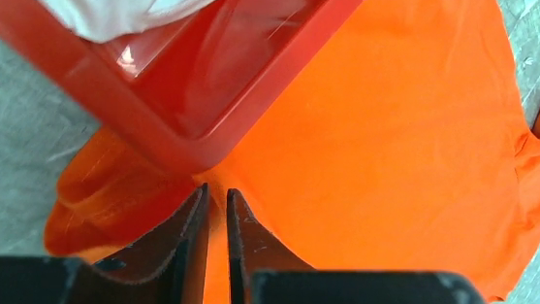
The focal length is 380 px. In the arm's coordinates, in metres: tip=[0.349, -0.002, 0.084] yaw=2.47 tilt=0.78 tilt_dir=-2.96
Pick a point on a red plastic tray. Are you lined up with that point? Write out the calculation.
Red plastic tray: at (207, 73)
Where the gripper would land, going straight down: (152, 147)
Gap right in the image ≈ 0.011 m
Gap up in the image ≈ 0.044 m
Image right, in the arm's axes = (cos(yaw), sin(yaw)) = (cos(2.47), sin(2.47)) = (-0.783, 0.622)
Image up, in the arm's axes = (-sin(yaw), cos(yaw)) = (-0.622, -0.783)
Move = gap right × image right + gap up × image up = 0.011 × (-0.783, 0.622) + 0.044 × (-0.622, -0.783) = (-0.036, -0.028) m
Goal = tip + move = (0.349, -0.002) + (-0.036, -0.028) = (0.313, -0.030) m
Distance to move = √((-0.036)² + (-0.028)²) = 0.046 m
Lined up (within 0.02 m)? 0.046 ≥ 0.02, so no
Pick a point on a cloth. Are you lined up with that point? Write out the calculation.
Cloth: at (397, 158)
Where the gripper would land, going straight down: (152, 147)
Gap right in the image ≈ 0.213 m
Gap up in the image ≈ -0.044 m
Image right, in the arm's axes = (cos(yaw), sin(yaw)) = (cos(2.47), sin(2.47)) = (-0.783, 0.622)
Image up, in the arm's axes = (-sin(yaw), cos(yaw)) = (-0.622, -0.783)
Move = gap right × image right + gap up × image up = 0.213 × (-0.783, 0.622) + (-0.044) × (-0.622, -0.783) = (-0.139, 0.167) m
Goal = tip + move = (0.349, -0.002) + (-0.139, 0.167) = (0.210, 0.165) m
Distance to move = √((-0.139)² + 0.167²) = 0.217 m
Lined up (within 0.02 m)? 0.217 ≥ 0.02, so no
